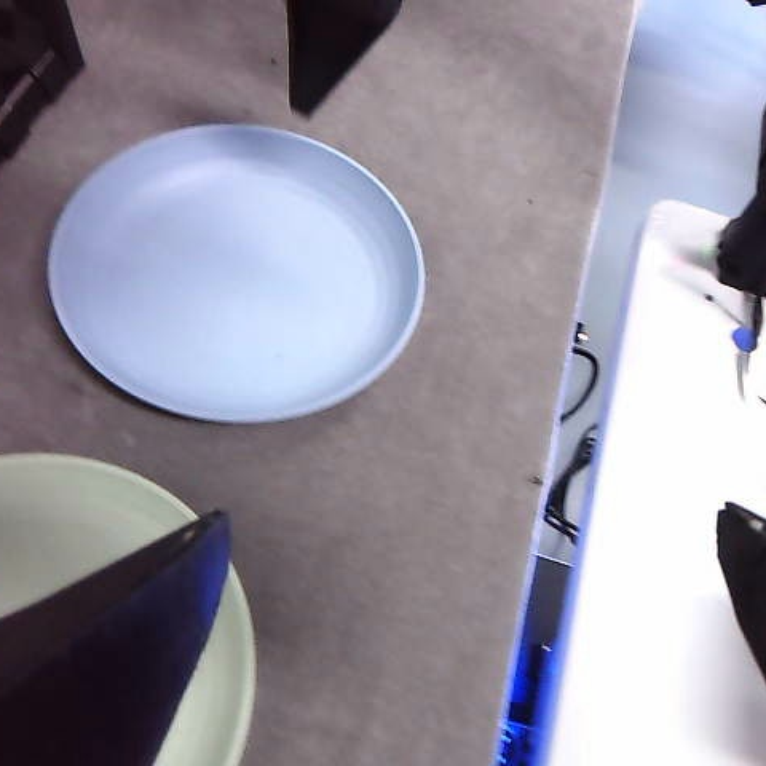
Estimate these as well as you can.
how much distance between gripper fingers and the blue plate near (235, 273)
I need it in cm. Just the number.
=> 34.0
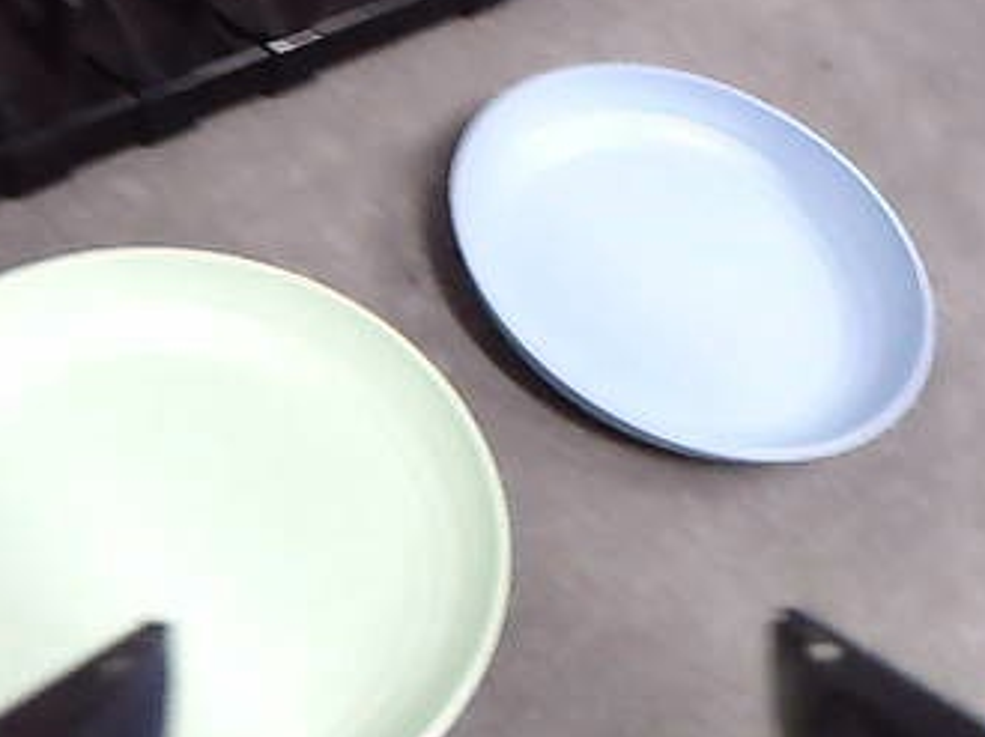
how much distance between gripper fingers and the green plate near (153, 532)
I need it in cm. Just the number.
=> 30.0
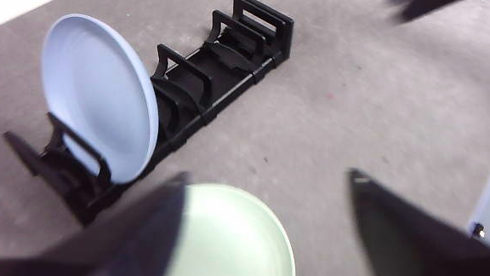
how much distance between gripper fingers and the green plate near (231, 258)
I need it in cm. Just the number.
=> 33.6
